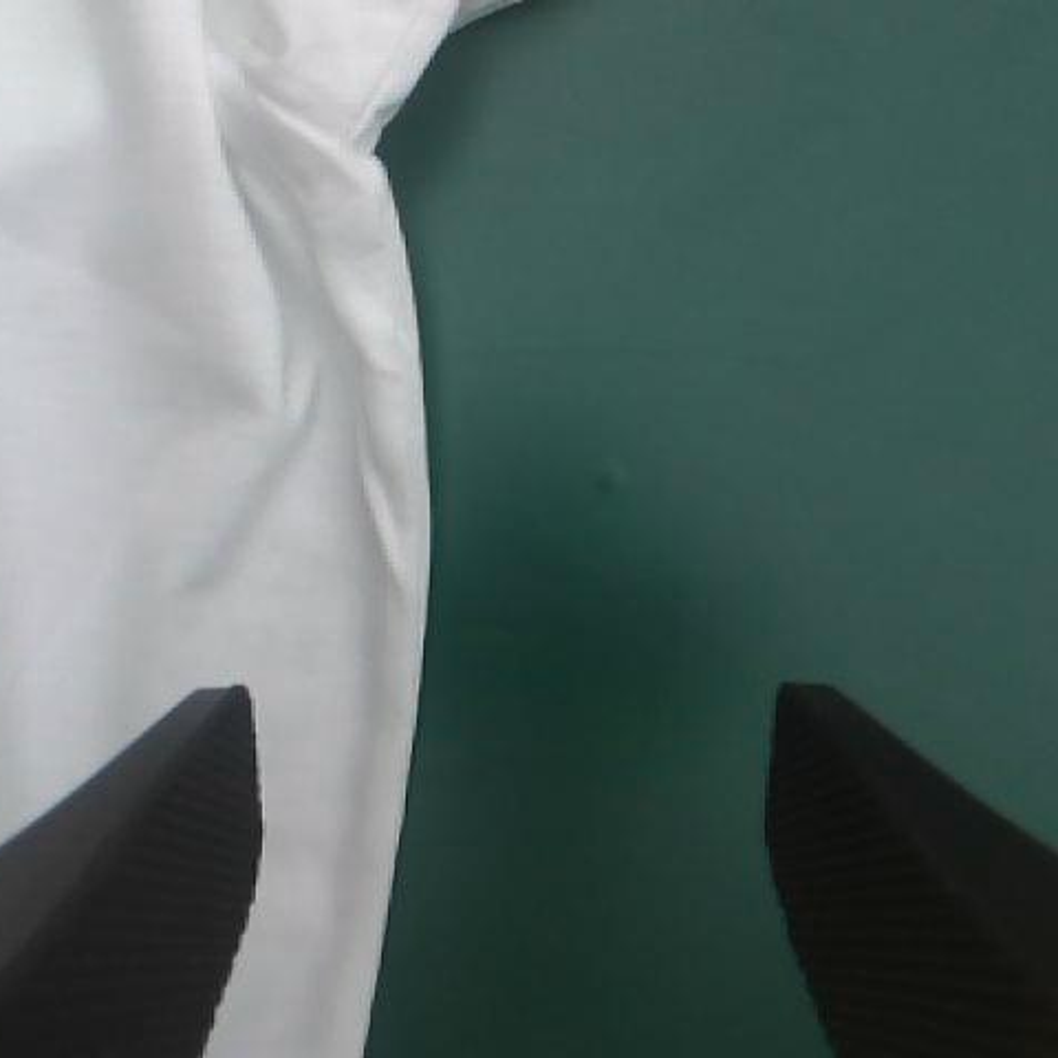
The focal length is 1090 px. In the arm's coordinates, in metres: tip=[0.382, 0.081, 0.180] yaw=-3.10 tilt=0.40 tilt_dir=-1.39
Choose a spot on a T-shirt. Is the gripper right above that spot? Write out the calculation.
T-shirt: pixel (111, 472)
Spot straight below the gripper: (526, 654)
Gap right in the image ≈ -0.084 m
Gap up in the image ≈ 0.034 m
Image right, in the arm's axes = (cos(yaw), sin(yaw)) = (cos(-3.10), sin(-3.10)) = (-0.999, -0.042)
Image up, in the arm's axes = (-sin(yaw), cos(yaw)) = (0.042, -0.999)
Move = gap right * image right + gap up * image up = -0.084 * (-0.999, -0.042) + 0.034 * (0.042, -0.999) = (0.085, -0.030) m
Target = tip + move = (0.382, 0.081) + (0.085, -0.030) = (0.467, 0.051) m
Distance to move = sqrt(0.085^2 + (-0.030)^2) = 0.090 m
Lined up (within 0.02 m)? 0.090 >= 0.02, so no
